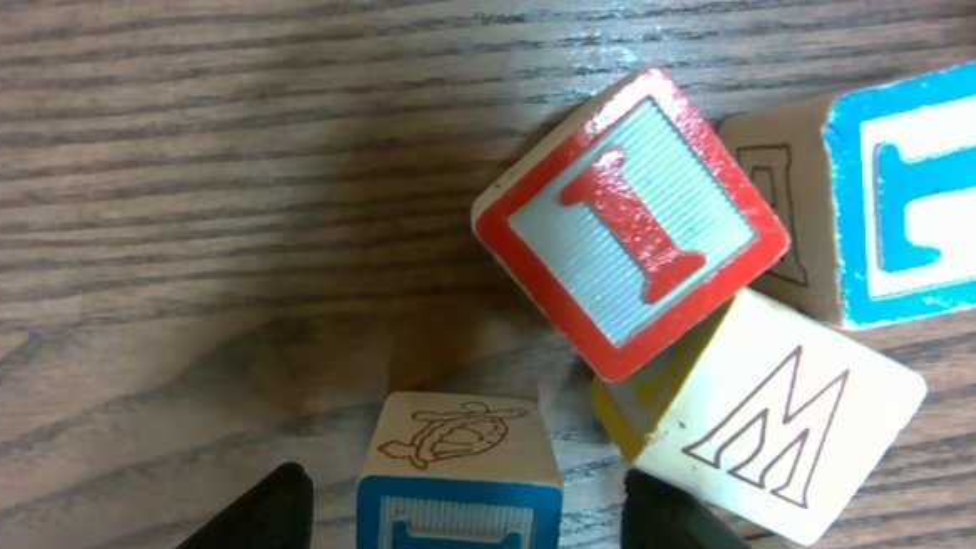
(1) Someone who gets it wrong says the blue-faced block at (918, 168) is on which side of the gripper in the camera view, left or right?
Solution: left
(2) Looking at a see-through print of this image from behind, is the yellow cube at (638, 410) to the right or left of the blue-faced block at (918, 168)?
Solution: right
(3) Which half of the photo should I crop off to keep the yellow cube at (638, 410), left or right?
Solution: left
